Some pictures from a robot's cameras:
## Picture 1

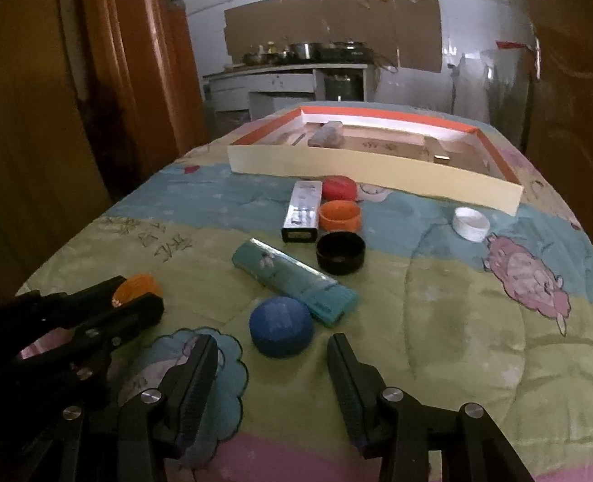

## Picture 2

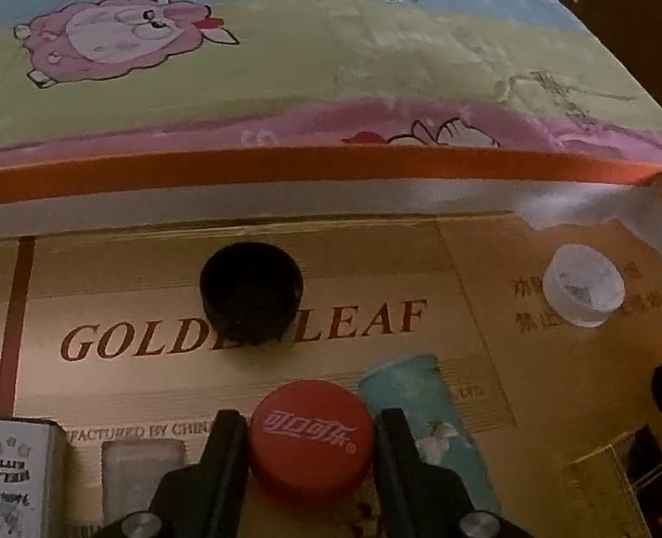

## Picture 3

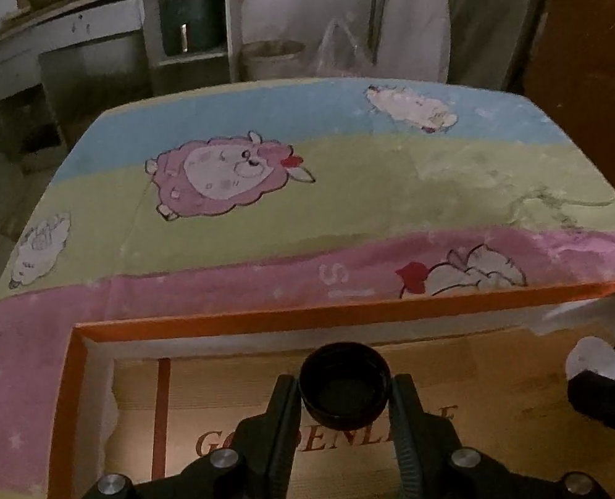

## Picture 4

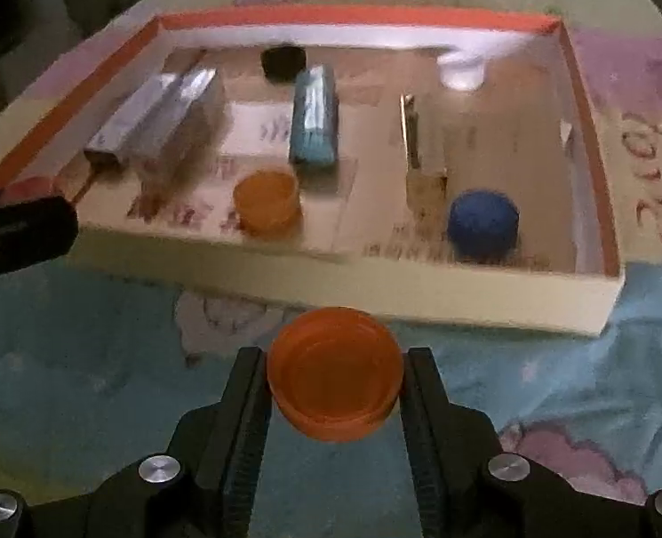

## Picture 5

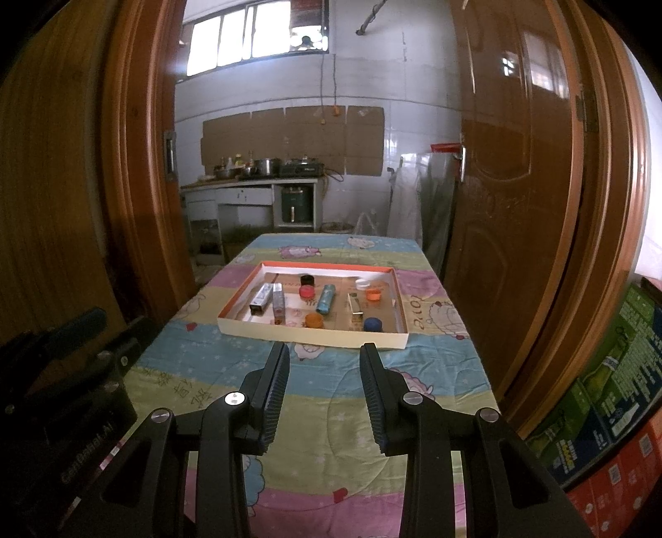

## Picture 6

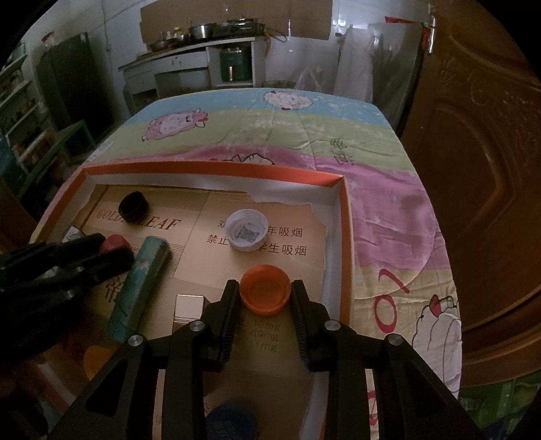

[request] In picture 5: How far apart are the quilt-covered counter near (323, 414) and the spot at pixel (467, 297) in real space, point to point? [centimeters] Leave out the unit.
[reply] 91.3
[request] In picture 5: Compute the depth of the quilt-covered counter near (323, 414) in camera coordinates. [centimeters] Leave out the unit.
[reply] 27.1
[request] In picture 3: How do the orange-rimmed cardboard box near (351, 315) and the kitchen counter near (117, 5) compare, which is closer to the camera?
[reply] orange-rimmed cardboard box
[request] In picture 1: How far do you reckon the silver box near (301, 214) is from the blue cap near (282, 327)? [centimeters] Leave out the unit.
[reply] 10.1
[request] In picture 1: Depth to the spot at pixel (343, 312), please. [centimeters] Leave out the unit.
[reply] 13.4
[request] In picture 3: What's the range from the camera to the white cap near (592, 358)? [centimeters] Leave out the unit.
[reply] 13.0
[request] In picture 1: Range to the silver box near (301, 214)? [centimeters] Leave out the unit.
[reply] 20.3
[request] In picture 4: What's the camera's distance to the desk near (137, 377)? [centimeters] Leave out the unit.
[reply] 19.9
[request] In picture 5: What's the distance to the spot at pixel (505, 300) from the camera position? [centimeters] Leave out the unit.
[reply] 63.6
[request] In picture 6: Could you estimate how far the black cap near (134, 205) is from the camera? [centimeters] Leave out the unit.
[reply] 16.9
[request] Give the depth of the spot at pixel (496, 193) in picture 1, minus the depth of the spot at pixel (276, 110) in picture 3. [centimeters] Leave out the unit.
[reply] -14.7
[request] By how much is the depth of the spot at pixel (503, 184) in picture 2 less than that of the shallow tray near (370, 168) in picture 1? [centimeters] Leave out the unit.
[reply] 5.4
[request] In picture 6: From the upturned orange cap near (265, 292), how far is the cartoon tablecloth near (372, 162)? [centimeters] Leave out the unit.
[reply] 19.6
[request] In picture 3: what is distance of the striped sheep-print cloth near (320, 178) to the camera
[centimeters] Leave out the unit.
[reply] 26.7
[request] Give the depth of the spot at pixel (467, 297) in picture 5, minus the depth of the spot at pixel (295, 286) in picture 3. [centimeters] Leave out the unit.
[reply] 75.4
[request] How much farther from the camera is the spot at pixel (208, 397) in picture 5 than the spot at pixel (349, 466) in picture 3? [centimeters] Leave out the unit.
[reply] 14.9
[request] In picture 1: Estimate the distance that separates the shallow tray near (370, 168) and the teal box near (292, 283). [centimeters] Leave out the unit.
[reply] 14.6
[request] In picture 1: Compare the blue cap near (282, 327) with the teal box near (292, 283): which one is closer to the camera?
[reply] blue cap
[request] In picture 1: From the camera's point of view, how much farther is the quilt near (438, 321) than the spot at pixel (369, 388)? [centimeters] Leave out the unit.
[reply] 5.0
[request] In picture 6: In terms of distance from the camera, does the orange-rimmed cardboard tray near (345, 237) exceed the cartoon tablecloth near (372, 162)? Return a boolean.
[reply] false
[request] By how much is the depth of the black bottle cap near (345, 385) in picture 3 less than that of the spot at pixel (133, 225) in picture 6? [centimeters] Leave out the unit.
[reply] 3.7
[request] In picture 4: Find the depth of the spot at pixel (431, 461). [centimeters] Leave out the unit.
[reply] 8.3
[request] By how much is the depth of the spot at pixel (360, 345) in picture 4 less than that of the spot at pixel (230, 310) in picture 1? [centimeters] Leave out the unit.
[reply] 2.7
